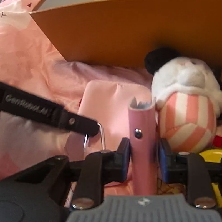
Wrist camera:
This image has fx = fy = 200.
<question>Using depth, how far is the box seen at [147, 26] from the spot at pixel [132, 52] in centimeters? Answer in JSON.</question>
<answer>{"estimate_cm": 5.5}</answer>
<question>Using depth, how far is the wallet seen at [114, 106] from the spot at pixel [111, 109] in centimeters? Answer in JSON.</question>
<answer>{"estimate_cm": 0.4}</answer>
<question>Using depth, how far is the plush seen at [186, 101] from the spot at pixel [103, 88] in centimeters? Answer in JSON.</question>
<answer>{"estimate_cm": 10.6}</answer>
<question>Using depth, how far is the spot at pixel [115, 15] from the spot at pixel [65, 99] in centimeters? Answer in JSON.</question>
<answer>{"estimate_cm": 14.1}</answer>
